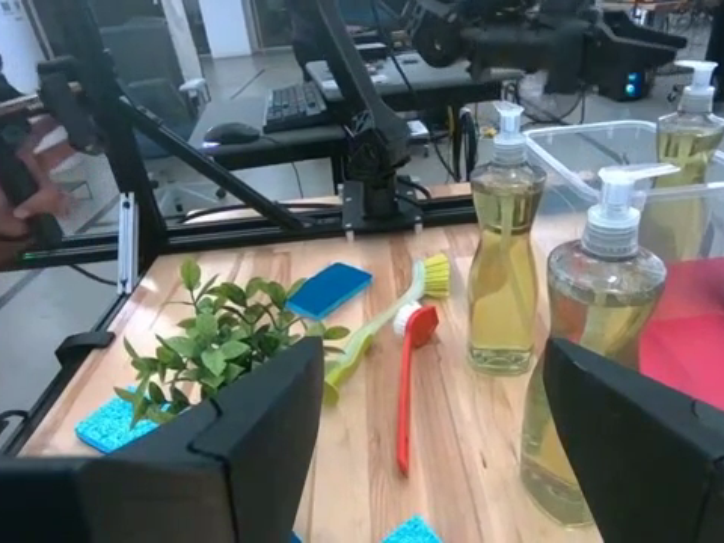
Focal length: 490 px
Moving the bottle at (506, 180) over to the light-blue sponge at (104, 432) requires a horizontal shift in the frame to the left.
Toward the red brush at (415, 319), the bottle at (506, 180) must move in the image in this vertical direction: down.
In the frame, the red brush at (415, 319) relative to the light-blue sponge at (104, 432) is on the right.
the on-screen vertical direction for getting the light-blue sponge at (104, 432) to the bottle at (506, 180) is up
